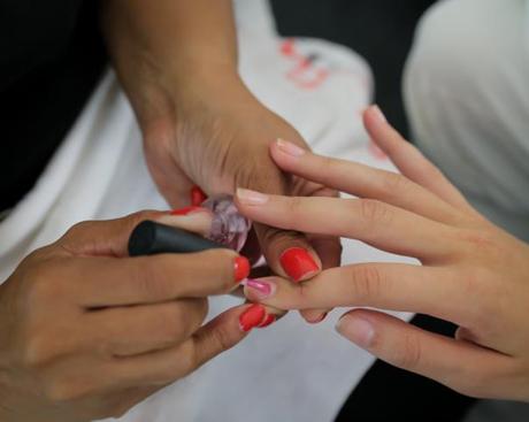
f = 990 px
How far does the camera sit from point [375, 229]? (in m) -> 0.383 meters
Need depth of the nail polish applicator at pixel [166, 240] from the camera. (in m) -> 0.335 meters
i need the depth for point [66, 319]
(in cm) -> 33.3 centimeters
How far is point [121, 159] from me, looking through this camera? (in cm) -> 47.9 centimeters
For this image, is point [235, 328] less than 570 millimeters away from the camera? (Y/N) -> Y
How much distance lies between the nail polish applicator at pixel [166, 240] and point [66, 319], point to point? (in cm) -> 4.3 centimeters
